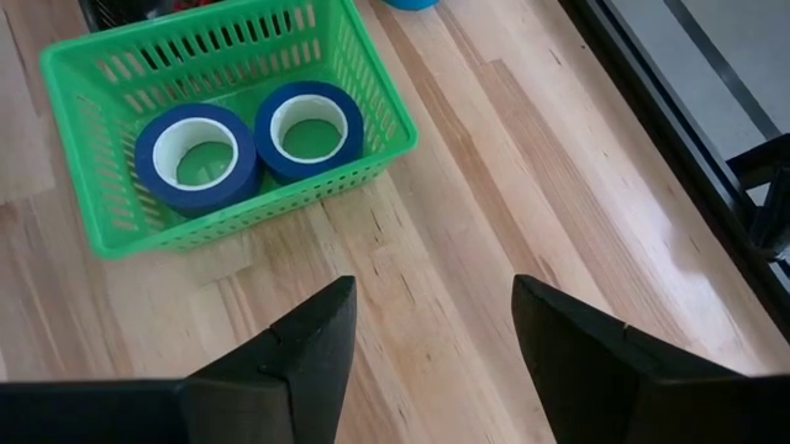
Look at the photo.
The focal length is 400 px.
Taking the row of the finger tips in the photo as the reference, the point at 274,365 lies below it.
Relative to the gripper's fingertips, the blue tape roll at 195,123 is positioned 4.9 inches left, 1.2 inches up and 5.1 inches forward.
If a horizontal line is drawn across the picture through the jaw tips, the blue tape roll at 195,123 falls above it.
